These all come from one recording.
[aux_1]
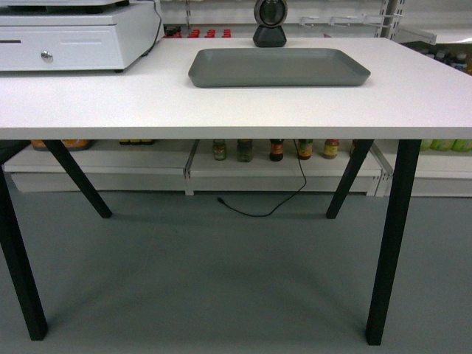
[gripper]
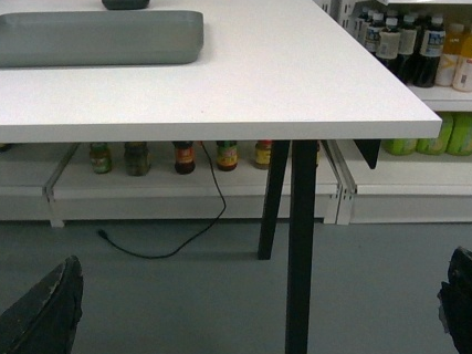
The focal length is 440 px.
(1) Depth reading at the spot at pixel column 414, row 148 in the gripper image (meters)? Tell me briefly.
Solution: It's roughly 1.59 m from the lens.
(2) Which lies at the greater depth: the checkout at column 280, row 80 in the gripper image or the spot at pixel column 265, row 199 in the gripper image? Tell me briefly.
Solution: The spot at pixel column 265, row 199 in the gripper image, I'd say.
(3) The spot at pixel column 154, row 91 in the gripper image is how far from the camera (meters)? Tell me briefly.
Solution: About 0.52 m.
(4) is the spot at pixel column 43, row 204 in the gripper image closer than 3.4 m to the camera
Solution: Yes
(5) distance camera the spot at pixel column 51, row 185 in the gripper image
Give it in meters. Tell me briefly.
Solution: 1.42 m, roughly.
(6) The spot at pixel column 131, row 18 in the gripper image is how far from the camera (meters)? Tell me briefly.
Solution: About 0.78 m.
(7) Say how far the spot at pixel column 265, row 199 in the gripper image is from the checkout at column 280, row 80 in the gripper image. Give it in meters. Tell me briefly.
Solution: About 0.65 m.
